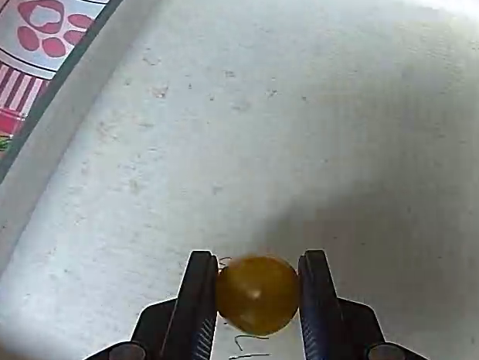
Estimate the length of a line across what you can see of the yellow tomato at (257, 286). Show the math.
Real span ≈ 2.1 cm
Edge pixels: (256, 337), (259, 255)
Span in pixels = √((259 − 256)² + (337 − 255)²) = 82 px
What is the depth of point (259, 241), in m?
0.177
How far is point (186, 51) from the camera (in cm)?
24.2
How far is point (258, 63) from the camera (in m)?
0.238
